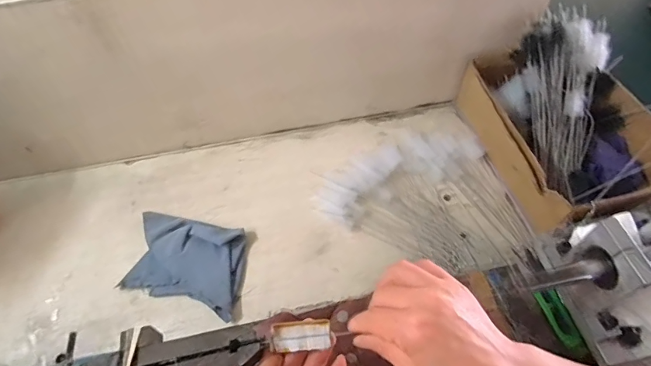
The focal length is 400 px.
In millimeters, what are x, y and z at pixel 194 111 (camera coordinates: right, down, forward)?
(-194, -106, 596)

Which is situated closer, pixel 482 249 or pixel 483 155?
pixel 482 249

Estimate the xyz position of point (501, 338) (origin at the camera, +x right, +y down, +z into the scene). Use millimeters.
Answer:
(125, 111, 287)

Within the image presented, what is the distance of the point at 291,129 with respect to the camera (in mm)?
660

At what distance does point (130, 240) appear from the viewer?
562 mm

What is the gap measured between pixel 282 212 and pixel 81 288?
10.99 inches

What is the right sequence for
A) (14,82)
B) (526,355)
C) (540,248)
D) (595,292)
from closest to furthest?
(526,355) → (595,292) → (540,248) → (14,82)

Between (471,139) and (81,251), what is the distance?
596mm

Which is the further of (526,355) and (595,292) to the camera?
(595,292)

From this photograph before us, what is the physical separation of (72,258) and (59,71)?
25.1cm

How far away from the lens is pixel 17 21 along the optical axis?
0.454 m

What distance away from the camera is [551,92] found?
0.574 meters

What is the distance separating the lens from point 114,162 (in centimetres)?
64.6

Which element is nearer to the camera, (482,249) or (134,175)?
(482,249)

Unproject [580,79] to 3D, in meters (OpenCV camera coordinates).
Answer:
(0.360, -0.146, 0.568)

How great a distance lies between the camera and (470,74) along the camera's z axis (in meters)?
0.617

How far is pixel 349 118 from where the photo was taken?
2.236ft

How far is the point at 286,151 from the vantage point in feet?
2.099

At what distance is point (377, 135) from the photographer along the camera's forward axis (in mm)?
665

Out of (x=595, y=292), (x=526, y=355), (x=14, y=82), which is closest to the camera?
(x=526, y=355)

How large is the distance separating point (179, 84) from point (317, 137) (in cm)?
22.3

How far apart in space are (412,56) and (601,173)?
0.317m

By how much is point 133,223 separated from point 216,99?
0.215 m
